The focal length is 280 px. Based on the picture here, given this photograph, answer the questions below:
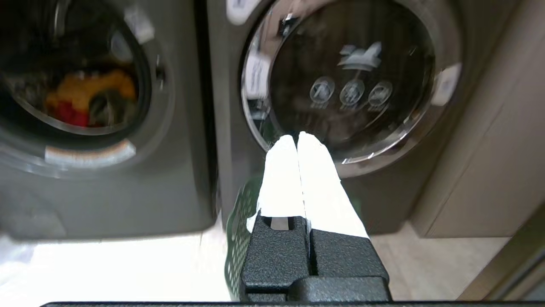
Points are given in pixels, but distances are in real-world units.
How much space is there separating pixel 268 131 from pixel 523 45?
0.620 metres

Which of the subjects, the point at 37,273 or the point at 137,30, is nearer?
the point at 137,30

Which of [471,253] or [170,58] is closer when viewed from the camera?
[170,58]

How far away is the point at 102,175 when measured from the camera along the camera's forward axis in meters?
0.779

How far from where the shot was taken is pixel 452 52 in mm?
638

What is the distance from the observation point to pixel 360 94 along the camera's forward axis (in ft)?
2.236

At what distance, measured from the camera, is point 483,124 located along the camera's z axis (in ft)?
2.458

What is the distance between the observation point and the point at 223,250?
0.940 meters

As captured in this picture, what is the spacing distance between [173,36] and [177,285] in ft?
2.256

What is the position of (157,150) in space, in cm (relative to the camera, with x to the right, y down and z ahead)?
(-31.3, -1.1, 76.2)

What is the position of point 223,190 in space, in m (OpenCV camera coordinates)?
(-0.154, 0.114, 0.875)

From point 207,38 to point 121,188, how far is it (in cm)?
49.5

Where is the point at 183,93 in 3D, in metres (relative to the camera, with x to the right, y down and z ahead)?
(-0.219, -0.148, 0.686)

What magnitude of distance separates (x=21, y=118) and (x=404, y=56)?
99.0 centimetres

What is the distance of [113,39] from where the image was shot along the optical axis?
1021mm

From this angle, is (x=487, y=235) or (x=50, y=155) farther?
(x=487, y=235)

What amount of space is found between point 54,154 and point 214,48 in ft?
1.764

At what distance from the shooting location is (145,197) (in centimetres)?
84.6

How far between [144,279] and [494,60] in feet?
3.723

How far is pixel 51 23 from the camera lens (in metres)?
1.006

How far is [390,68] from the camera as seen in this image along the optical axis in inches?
25.72
